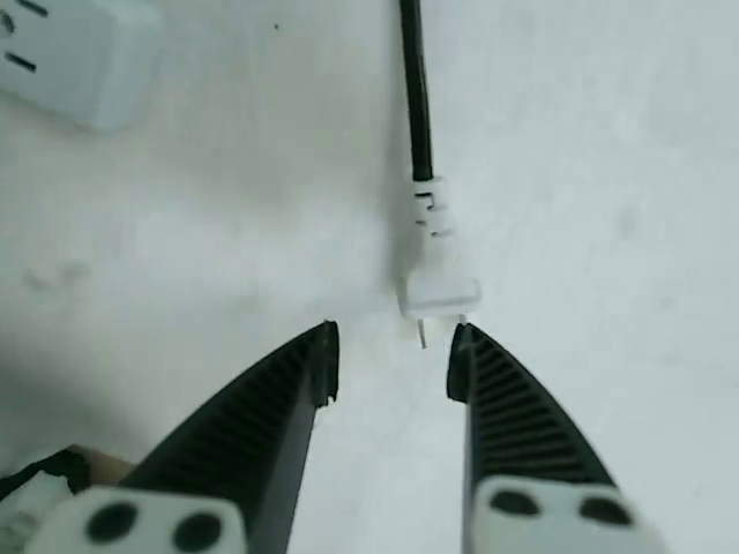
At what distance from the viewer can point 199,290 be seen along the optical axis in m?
0.153

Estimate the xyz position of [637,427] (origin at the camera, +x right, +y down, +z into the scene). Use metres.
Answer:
(0.090, 0.052, 0.173)

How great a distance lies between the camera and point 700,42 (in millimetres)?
126

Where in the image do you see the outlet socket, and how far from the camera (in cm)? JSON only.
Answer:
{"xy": [81, 53], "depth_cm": 12.6}

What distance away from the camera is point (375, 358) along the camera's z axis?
0.162 metres

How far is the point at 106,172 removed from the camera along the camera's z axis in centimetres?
14.1

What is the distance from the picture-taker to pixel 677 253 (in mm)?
147

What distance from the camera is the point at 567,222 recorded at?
14.3 cm

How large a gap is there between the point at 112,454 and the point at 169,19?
0.140 metres

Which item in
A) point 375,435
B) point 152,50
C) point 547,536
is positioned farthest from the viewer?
point 375,435

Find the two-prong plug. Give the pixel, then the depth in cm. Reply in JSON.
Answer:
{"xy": [440, 290], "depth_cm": 15.2}

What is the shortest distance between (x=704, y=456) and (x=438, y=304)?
0.365 ft

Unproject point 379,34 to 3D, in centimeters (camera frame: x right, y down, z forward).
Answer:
(0.4, -5.6, 12.6)

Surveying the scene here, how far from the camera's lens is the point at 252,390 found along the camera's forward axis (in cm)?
10.7

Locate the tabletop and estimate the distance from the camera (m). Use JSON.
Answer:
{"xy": [601, 173], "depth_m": 0.138}

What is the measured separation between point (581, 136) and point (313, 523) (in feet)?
0.520

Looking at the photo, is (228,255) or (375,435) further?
(375,435)

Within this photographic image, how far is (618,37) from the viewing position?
12.6cm

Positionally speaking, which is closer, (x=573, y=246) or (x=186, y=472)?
(x=186, y=472)
